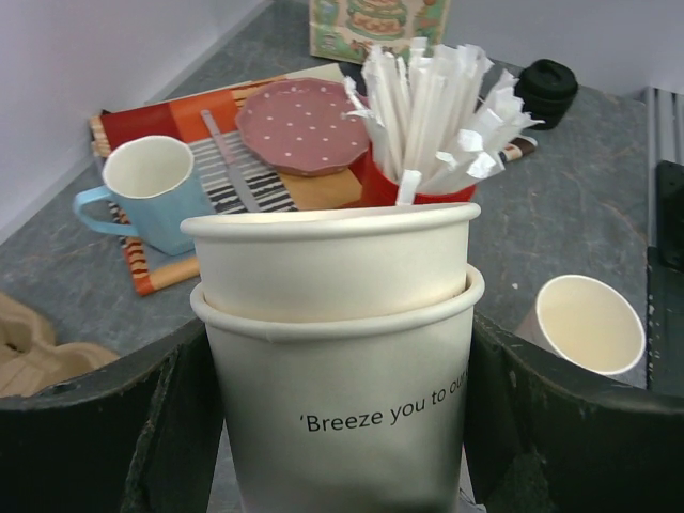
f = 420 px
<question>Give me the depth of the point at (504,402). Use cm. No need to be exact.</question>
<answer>roughly 9 centimeters</answer>
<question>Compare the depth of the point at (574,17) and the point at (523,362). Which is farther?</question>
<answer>the point at (574,17)</answer>
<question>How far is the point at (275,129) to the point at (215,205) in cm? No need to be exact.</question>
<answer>roughly 15 centimeters</answer>
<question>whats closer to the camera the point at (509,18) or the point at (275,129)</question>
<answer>the point at (275,129)</answer>
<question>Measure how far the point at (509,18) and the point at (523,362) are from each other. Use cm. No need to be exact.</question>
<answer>roughly 81 centimeters</answer>
